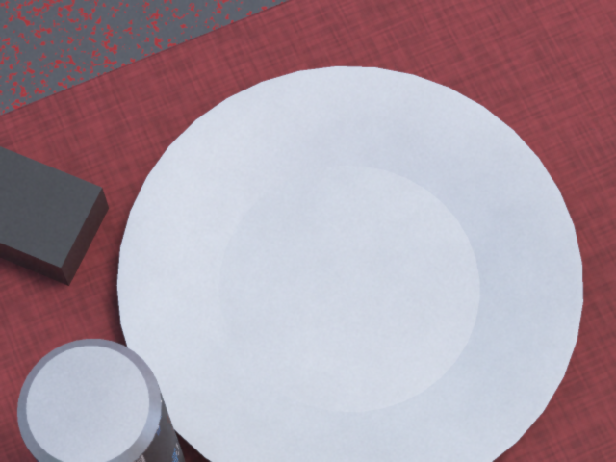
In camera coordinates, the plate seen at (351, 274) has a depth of 72.2 centimeters.
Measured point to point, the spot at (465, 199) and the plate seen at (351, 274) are 6.5 centimeters apart.
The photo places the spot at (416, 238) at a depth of 72.8 centimeters.
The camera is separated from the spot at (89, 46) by 179.9 centimeters.
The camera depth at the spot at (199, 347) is 70.3 centimeters.
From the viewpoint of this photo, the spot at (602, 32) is 77.2 centimeters away.
